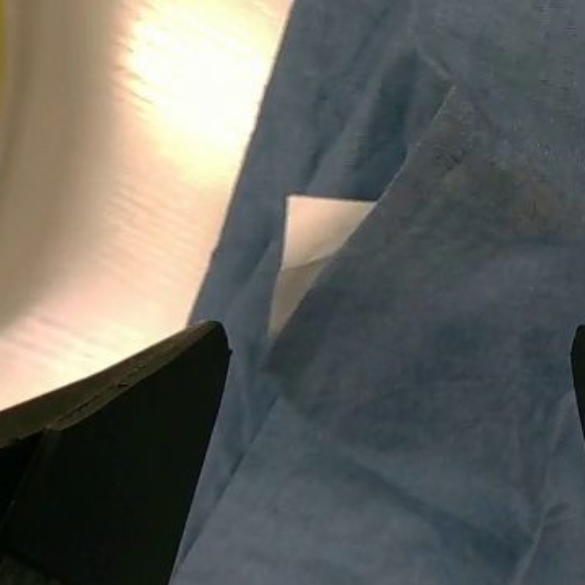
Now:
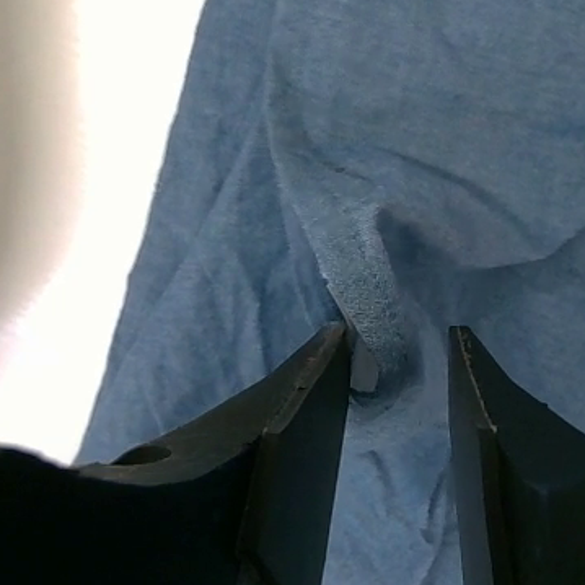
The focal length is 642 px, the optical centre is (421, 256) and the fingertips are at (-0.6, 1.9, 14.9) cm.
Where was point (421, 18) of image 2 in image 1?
out of view
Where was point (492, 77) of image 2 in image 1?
out of view
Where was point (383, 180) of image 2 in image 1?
[514, 135]
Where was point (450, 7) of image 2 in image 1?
out of view
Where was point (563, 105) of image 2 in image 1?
out of view
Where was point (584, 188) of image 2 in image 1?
out of view
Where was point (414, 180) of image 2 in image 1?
[546, 138]
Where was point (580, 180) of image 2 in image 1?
out of view
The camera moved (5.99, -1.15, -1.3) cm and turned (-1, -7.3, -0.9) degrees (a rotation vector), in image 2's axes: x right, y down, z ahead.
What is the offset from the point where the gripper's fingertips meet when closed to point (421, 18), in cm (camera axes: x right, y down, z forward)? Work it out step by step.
Match in image 1: out of view, so can't triangulate
Depth by eye ≈ 18.5 cm
Right of the camera = (x - centre x) × depth / focal length = (421 - 421) × 18.5 / 642 = 0.0 cm
Down from the camera = (y - centre y) × depth / focal length = (18 - 256) × 18.5 / 642 = -6.9 cm
From the fingertips = (right, down, depth) - fingertips = (0.0, -6.9, 18.5) - (-0.6, 1.9, 14.9) = (0.6, -8.8, 3.6) cm
Between the fingers? no
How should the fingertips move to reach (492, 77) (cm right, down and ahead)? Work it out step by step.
Match in image 1: out of view, so can't triangulate
Depth by eye ≈ 19.0 cm
Right of the camera = (x - centre x) × depth / focal length = (492 - 421) × 19.0 / 642 = 2.1 cm
Down from the camera = (y - centre y) × depth / focal length = (77 - 256) × 19.0 / 642 = -5.3 cm
From the fingertips = (right, down, depth) - fingertips = (2.1, -5.3, 19.0) - (-0.6, 1.9, 14.9) = (2.7, -7.2, 4.1) cm
Between the fingers? no
